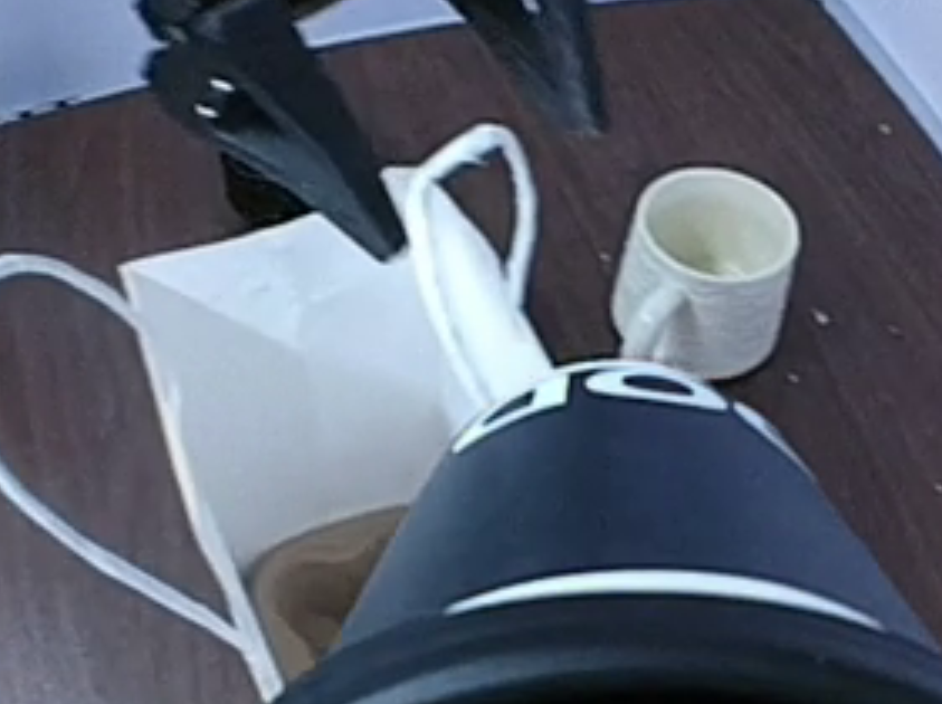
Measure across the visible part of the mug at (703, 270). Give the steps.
Physical size ~ 9.3 cm
Edges: (624, 250), (786, 293)
Size in pixels = sqrt((786 - 624)**2 + (293 - 250)**2) = 168 px
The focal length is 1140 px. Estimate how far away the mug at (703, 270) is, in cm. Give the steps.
Distance = focal length * physical size / size in pixels = 1140 * 9.3 / 168 = 63.1 cm
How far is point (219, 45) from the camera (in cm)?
23.5
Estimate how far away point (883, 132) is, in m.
0.819
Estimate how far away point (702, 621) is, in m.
0.078
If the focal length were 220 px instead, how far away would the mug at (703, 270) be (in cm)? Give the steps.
Distance = focal length * physical size / size in pixels = 220 * 9.3 / 168 = 12.2 cm
